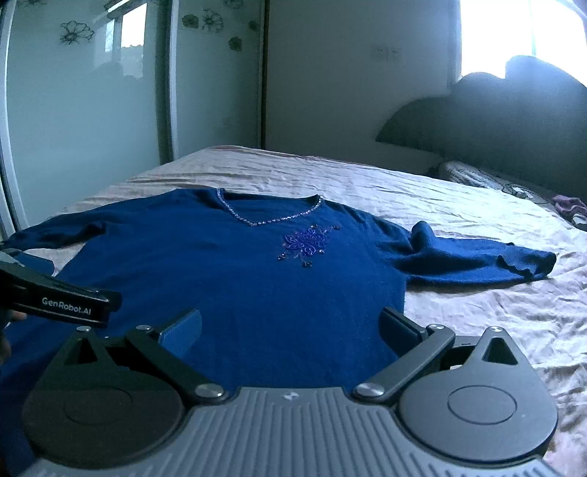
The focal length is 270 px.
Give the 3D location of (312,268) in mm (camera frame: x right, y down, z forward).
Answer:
(24, 27, 305)

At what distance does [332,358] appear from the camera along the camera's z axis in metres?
0.204

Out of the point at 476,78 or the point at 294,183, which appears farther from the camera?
the point at 476,78

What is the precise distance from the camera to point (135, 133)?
0.894 meters

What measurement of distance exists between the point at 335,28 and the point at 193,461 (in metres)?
1.824

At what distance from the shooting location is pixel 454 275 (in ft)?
0.977

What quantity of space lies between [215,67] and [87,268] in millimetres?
1287

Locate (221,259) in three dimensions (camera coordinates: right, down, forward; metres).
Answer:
(-0.082, 0.018, 0.312)

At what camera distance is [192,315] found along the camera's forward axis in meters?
0.115

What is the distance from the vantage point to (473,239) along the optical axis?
1.255ft

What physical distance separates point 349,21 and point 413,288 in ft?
5.428

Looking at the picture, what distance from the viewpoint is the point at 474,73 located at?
3.443 ft

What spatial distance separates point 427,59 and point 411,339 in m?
1.672

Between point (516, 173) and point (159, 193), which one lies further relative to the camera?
point (516, 173)

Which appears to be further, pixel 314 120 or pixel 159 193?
pixel 314 120

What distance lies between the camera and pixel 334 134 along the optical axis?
1576 mm

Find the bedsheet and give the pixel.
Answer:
(458, 330)

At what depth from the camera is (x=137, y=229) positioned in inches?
14.31
